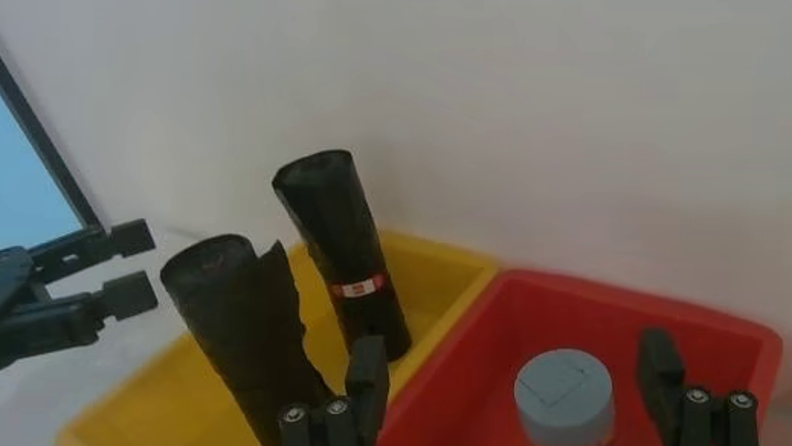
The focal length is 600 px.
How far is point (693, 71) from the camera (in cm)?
28.2
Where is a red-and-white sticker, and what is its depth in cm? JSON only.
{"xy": [363, 287], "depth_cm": 41.0}
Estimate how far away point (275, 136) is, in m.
0.484
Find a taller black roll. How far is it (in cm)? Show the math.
Position in the image: (234, 295)
Endpoints: (217, 369), (301, 322)
Size in the image = √((301 - 217)² + (369 - 322)²) = 96 px
Actual size ≈ 5.0 cm
Distance from the camera = focal length × actual size / size in the image = 600 × 5.0 / 96 = 31.2 cm
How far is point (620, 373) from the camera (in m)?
0.393
